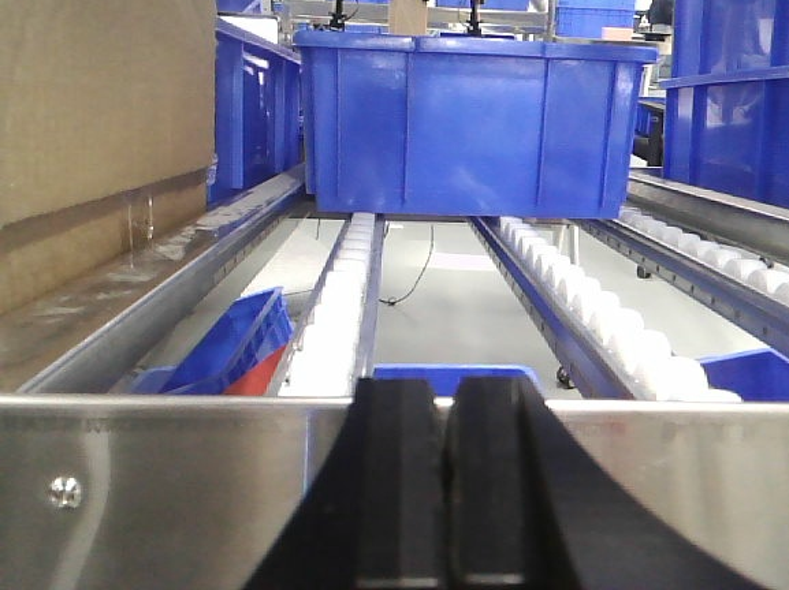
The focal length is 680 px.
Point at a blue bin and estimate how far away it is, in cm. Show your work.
Location: (472, 118)
Opposite edges: (304, 117), (634, 127)
Size in the image = sqrt((634 - 304)^2 + (127 - 117)^2) = 330 px
Physical size ≈ 33.6 cm
Distance = focal length * physical size / size in the image = 680 * 33.6 / 330 = 69.2 cm
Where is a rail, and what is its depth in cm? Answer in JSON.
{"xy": [178, 495], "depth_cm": 18.0}
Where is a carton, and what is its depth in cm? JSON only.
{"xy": [89, 112], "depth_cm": 33.9}
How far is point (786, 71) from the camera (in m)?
0.73
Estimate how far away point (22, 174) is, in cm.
29.4
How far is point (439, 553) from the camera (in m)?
0.07
